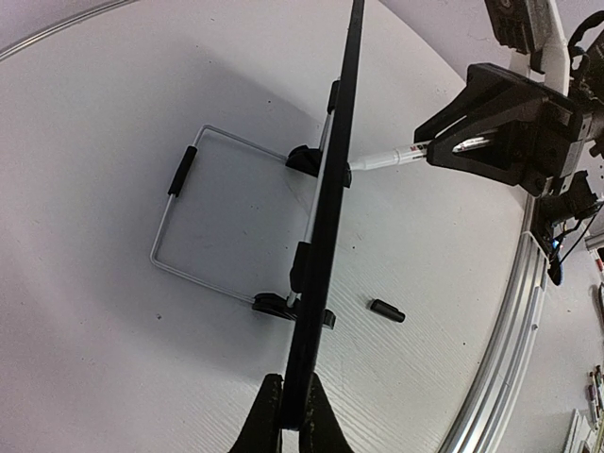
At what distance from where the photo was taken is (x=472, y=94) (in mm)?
173

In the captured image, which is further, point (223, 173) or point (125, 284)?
point (223, 173)

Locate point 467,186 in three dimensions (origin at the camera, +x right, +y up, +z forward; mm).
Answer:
(285, 56, 474)

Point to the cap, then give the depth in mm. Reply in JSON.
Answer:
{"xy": [387, 310], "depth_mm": 319}

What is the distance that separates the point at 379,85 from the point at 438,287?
1.063 feet

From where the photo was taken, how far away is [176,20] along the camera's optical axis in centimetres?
37.1

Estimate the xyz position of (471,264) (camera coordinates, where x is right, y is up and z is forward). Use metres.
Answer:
(0.254, -0.063, 0.410)

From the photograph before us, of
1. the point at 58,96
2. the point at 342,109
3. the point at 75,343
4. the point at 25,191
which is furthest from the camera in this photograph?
the point at 58,96

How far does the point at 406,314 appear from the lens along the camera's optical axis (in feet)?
1.105

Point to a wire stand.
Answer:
(182,172)

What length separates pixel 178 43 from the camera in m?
0.356

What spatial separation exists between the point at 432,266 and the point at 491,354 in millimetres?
163

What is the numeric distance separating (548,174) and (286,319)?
0.796 ft

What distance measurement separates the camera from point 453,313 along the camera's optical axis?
0.366 meters

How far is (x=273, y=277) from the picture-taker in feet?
0.964

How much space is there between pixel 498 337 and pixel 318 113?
40.3cm

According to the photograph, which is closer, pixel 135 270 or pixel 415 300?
pixel 135 270

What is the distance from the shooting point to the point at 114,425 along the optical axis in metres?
0.193

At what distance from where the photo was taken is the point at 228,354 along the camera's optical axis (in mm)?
253
